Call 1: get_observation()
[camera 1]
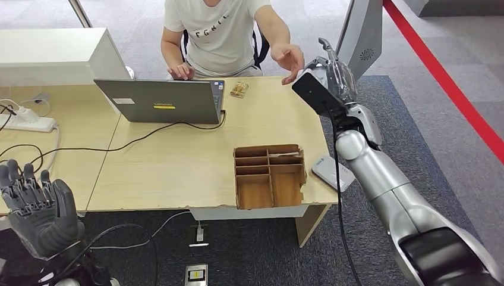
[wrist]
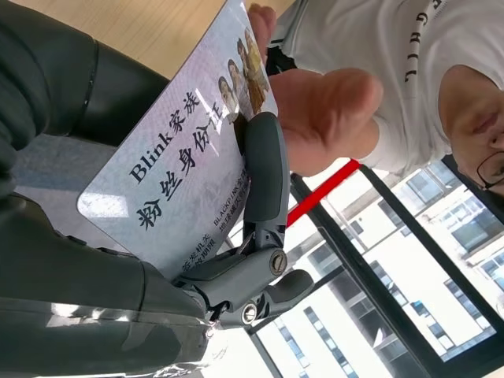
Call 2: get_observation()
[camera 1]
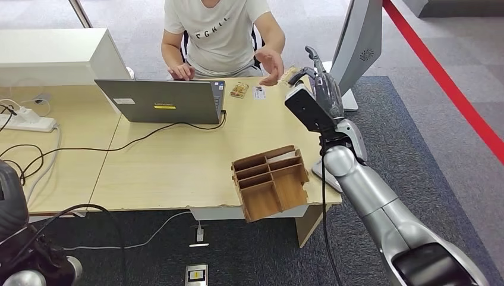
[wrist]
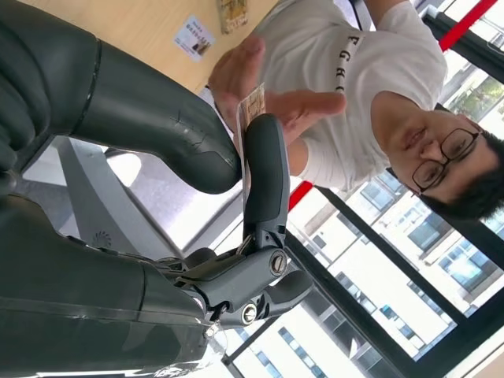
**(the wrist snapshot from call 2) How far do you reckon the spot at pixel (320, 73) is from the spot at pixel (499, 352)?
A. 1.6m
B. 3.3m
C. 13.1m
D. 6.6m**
B.

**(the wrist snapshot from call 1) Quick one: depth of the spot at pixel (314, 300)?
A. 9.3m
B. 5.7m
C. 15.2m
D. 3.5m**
D.

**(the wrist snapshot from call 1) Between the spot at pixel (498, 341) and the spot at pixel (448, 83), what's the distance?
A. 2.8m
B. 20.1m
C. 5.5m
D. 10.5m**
A.

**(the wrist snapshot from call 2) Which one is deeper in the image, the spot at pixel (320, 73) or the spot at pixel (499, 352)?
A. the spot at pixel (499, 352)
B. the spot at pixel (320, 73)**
A.

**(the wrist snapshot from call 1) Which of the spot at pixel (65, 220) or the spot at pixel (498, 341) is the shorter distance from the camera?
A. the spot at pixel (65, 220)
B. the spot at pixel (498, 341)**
A.

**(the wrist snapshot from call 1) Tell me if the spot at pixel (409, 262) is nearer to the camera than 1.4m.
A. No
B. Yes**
A.

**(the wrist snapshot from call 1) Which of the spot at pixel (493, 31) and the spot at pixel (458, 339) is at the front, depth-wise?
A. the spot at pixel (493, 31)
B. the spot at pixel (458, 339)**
A.

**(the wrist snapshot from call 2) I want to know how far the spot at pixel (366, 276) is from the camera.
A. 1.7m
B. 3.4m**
B.

